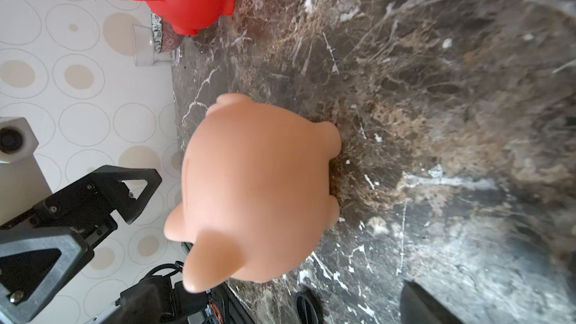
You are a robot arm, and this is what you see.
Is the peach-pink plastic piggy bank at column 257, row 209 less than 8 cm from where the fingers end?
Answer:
yes
